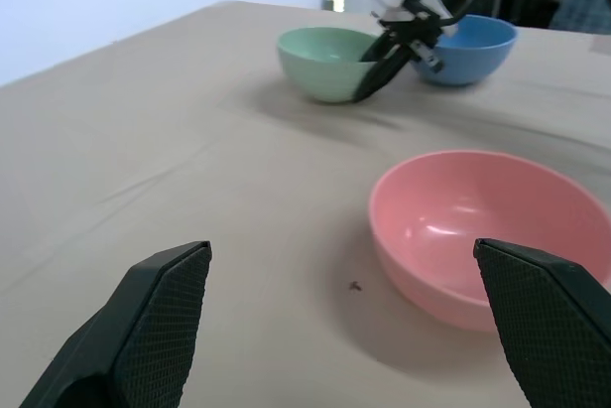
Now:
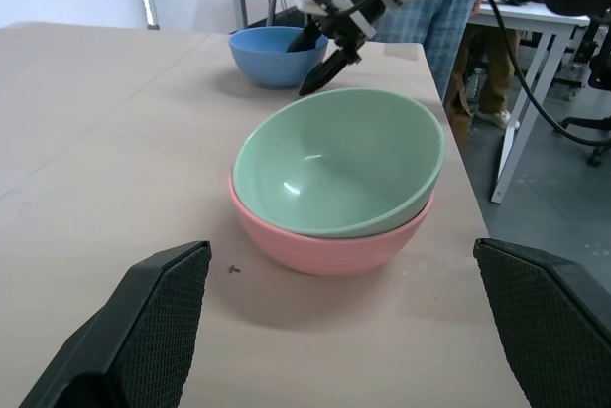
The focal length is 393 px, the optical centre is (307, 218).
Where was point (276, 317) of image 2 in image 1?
[386, 351]
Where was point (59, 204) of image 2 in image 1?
[216, 181]
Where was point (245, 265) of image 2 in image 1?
[368, 285]
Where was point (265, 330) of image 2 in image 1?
[371, 361]
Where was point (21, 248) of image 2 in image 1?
[180, 217]
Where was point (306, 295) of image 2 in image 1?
[425, 335]
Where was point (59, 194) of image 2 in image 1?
[218, 171]
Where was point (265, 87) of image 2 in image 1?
[433, 84]
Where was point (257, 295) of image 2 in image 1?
[372, 320]
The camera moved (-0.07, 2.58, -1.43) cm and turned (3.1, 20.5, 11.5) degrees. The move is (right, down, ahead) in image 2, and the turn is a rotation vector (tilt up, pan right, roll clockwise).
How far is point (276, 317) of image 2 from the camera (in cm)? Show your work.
Same point in image 1: (386, 351)
Lens distortion: small
Without the rotation = (386, 351) rotated by (-3.1, -20.5, -11.5) degrees = (272, 368)
Parallax in y = 368 − 317 = 51 px
Pixels from centre = 368 − 218 = 150 px
Depth = (focal length × move down − pixels from centre × move ahead) / parallax = (393 × 2.58 − 150 × (-1.43)) / 51 = (1013.94 − (-214.5)) / 51 = 1228.44 / 51 = 24.1 cm
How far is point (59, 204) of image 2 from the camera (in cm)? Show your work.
Same point in image 1: (216, 181)
Lens distortion: small
Without the rotation = (216, 181) rotated by (-3.1, -20.5, -11.5) degrees = (43, 236)
Parallax in y = 236 − 204 = 32 px
Pixels from centre = 236 − 218 = 18 px
Depth = (focal length × move down − pixels from centre × move ahead) / parallax = (393 × 2.58 − 18 × (-1.43)) / 32 = (1013.94 − (-25.74)) / 32 = 1039.68 / 32 = 32.5 cm
